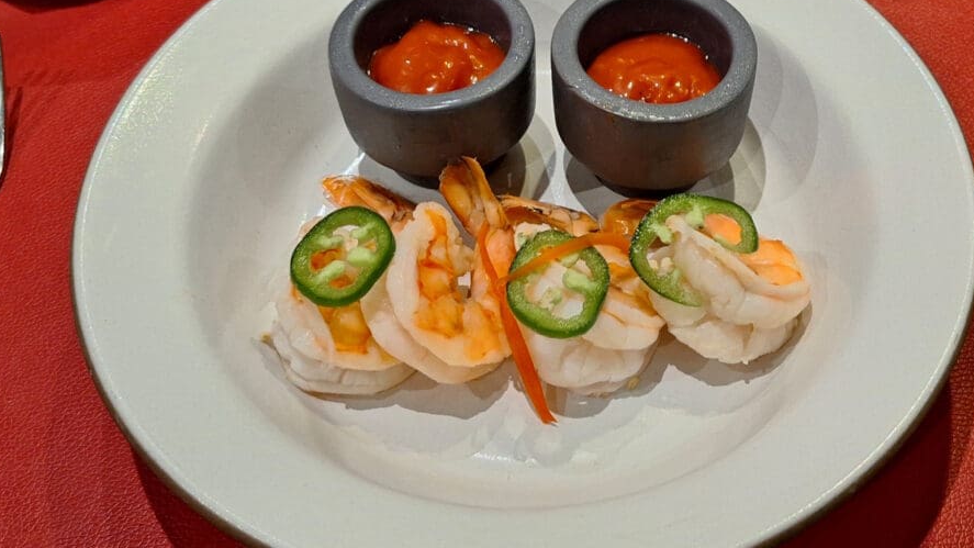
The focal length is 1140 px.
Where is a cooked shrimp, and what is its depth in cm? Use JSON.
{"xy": [427, 289], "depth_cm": 30.3}
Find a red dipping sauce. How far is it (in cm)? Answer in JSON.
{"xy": [436, 58], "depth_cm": 33.9}
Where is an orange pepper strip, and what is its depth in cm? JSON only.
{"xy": [516, 340], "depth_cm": 30.4}
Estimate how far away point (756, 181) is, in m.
0.371
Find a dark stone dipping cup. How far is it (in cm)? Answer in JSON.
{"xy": [642, 124], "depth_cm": 31.9}
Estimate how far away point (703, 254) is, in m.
0.296
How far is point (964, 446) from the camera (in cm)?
31.4
